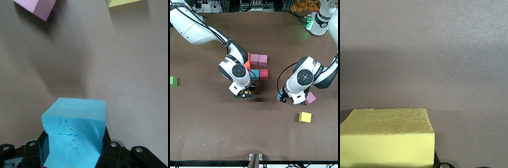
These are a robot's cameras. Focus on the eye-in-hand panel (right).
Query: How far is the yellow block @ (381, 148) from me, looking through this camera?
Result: The distance from the camera to the yellow block @ (381, 148) is 108 mm.
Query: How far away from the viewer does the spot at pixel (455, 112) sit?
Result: The scene depth at the spot at pixel (455, 112) is 175 mm.
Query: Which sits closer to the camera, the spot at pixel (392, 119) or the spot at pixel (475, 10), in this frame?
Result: Measured from the camera, the closer of the spot at pixel (392, 119) and the spot at pixel (475, 10) is the spot at pixel (392, 119).
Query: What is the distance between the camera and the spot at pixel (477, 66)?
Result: Relative to the camera, the spot at pixel (477, 66) sits at a depth of 169 mm.
